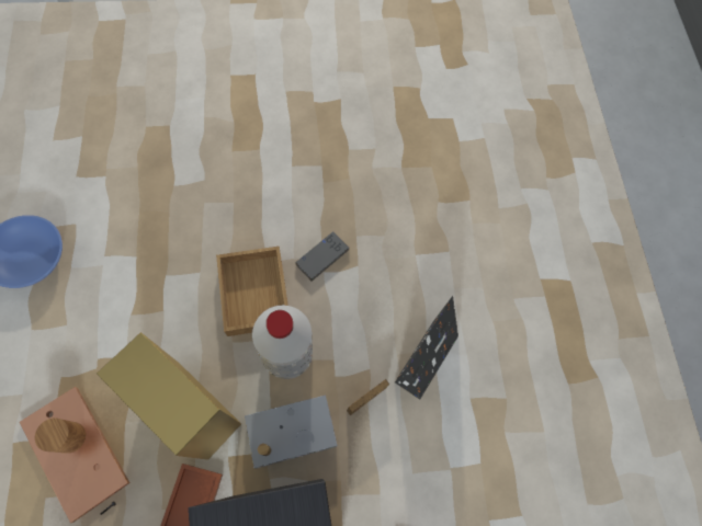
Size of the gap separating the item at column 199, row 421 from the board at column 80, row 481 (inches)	2.6
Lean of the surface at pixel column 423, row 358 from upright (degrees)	19
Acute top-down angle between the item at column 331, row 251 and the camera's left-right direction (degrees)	43
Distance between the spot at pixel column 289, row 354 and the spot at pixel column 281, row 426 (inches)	4.8
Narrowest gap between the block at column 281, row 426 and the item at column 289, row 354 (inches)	1.4
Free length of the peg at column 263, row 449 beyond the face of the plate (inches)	1.7
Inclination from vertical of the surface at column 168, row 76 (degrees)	90
